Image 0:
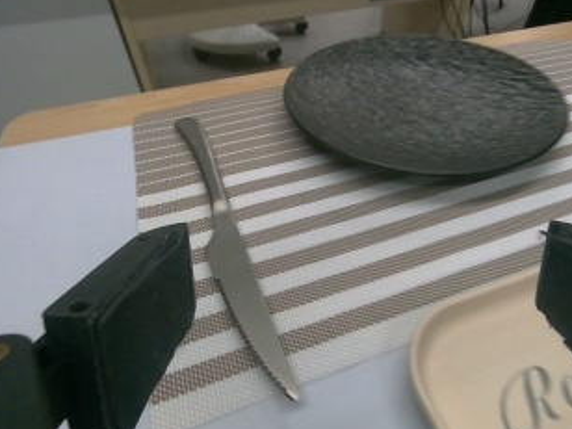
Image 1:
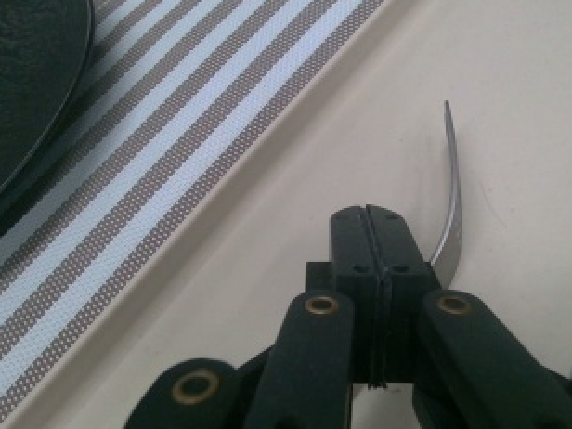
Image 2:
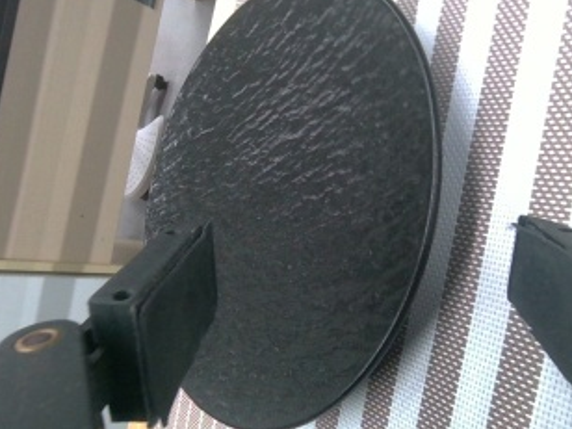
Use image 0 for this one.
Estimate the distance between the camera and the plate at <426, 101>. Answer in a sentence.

I'd estimate 31.1 cm.

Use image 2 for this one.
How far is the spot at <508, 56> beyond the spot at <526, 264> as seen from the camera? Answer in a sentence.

I'd say 4.2 cm.

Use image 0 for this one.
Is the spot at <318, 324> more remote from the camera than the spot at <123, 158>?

no

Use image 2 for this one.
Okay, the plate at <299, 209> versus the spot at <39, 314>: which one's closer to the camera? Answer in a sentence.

The plate at <299, 209> sits closer.

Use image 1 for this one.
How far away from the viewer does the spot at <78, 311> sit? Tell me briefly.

Looks like 14.6 cm.

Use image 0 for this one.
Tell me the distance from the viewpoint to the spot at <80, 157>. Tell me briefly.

Estimated at 30.2 cm.

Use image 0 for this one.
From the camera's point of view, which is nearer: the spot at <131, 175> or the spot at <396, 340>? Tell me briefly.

The spot at <396, 340>, I think.

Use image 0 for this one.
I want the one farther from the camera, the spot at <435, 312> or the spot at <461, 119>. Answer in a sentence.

The spot at <461, 119> lies farther out.

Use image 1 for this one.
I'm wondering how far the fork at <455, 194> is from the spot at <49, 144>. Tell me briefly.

Straight line: 17.6 cm.

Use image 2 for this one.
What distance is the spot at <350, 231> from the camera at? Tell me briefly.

Estimated at 15.6 cm.

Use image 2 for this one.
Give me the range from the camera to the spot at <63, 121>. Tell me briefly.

About 114.5 cm from the camera.

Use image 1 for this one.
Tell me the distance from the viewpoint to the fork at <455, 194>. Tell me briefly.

12.0 cm.

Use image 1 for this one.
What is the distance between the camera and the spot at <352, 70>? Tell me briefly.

Estimated at 15.2 cm.

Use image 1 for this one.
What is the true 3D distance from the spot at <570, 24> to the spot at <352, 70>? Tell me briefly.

Roughly 8.1 cm.

